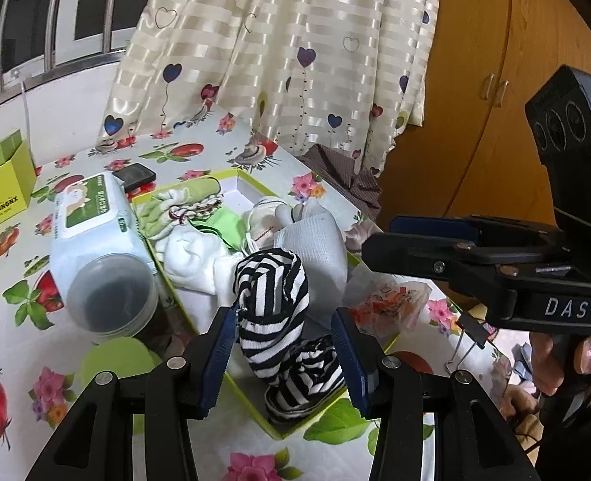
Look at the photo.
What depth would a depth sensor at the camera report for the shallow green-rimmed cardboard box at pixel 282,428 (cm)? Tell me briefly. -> 12.2 centimeters, roughly.
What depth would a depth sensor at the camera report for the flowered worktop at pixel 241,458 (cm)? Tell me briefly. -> 11.9 centimeters, roughly.
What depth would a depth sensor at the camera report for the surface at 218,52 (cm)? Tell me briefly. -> 42.1 centimeters, roughly.
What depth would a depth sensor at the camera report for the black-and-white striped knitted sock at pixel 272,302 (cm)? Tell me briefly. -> 13.5 centimeters, roughly.
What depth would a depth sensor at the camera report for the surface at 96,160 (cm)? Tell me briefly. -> 38.0 centimeters, roughly.
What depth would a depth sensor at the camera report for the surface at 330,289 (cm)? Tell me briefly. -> 17.1 centimeters, roughly.
